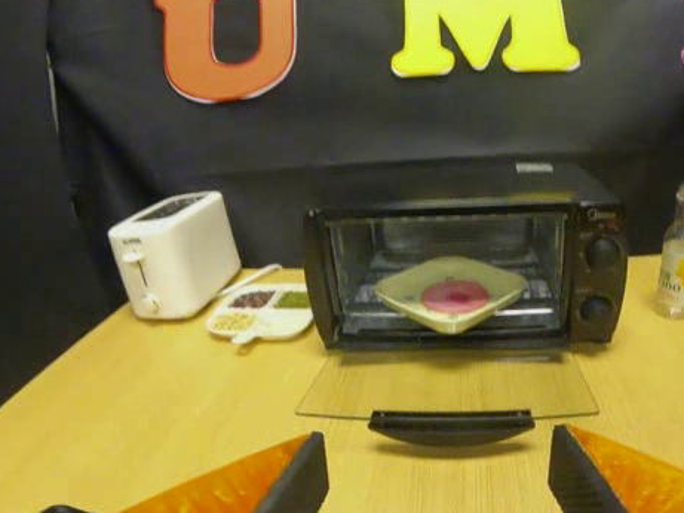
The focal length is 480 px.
What depth would a depth sensor at the camera report for pixel x=663, y=272 (centimetres)?
Answer: 46.6 cm.
What depth would a depth sensor at the camera report for pixel x=518, y=82 (centimetres)?
Answer: 71.3 cm.
What depth would a depth sensor at the camera report for pixel x=220, y=335 (centimetres)?
Answer: 61.2 cm.
What depth would a depth sensor at the camera report for pixel x=650, y=301 (centimetres)?
Answer: 52.2 cm.
What depth would a depth sensor at the camera report for pixel x=537, y=365 (centimetres)?
Answer: 45.3 cm.
What depth would a depth sensor at the camera report for pixel x=511, y=243 (centimetres)?
Answer: 63.3 cm.
Is the gap between the camera and pixel x=287, y=74 smaller than 200 cm?
Answer: Yes.
